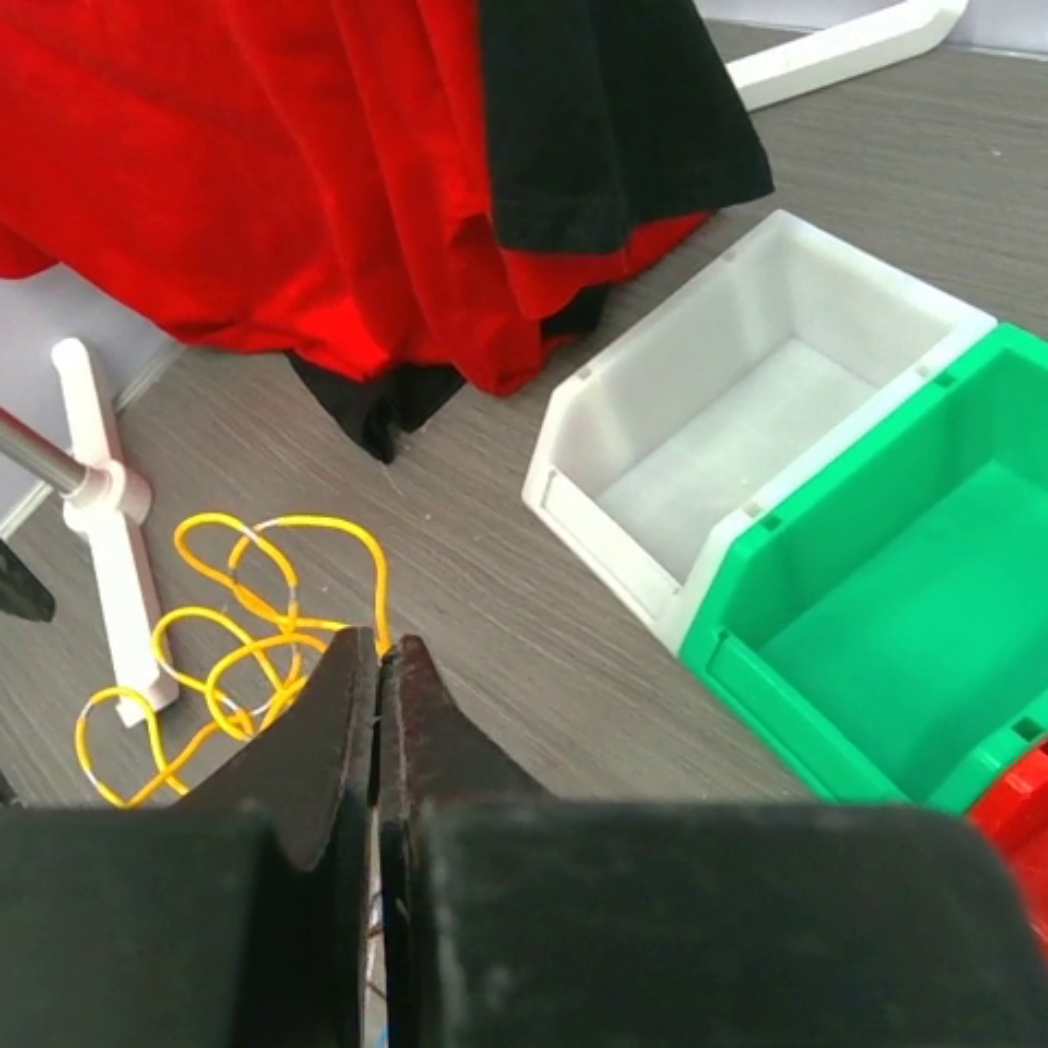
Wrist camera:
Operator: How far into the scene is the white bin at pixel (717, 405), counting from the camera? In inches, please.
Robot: Depth: 19.7 inches.
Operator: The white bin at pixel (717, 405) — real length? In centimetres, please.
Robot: Roughly 18.4 centimetres.
